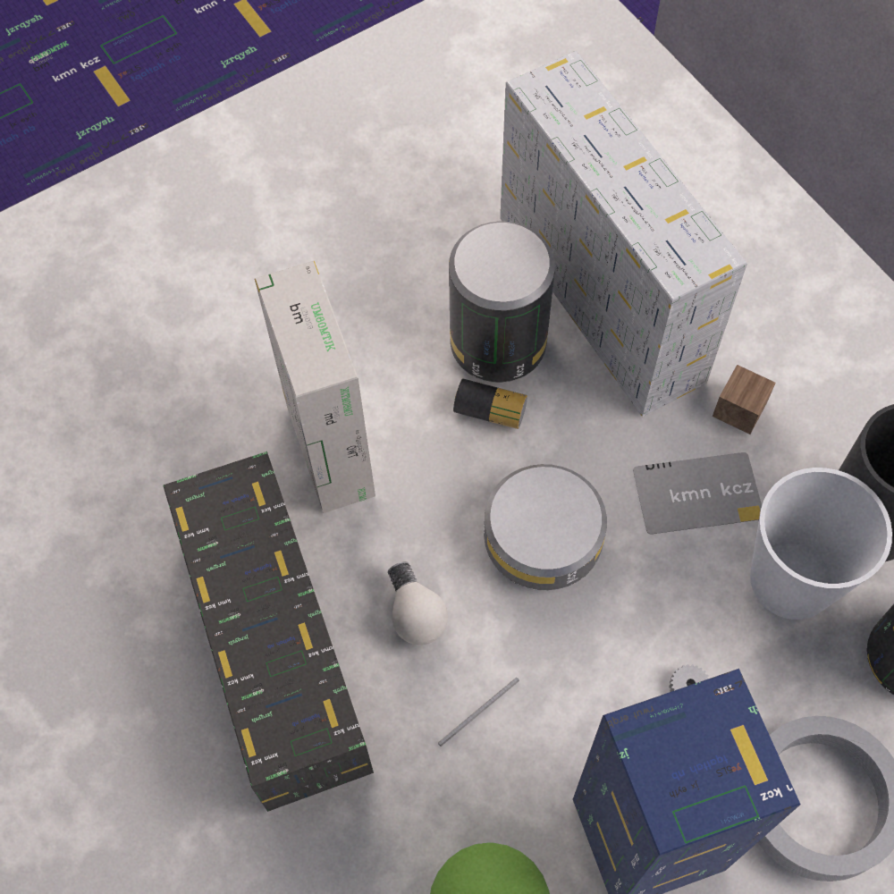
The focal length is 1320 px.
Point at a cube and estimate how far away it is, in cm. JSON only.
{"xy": [743, 399], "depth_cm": 95.2}
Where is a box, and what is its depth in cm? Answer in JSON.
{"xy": [318, 384], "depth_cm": 79.5}
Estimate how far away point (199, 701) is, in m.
0.889
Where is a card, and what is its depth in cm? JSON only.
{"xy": [697, 493], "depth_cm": 95.2}
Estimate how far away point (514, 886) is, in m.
0.770
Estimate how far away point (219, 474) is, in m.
0.883
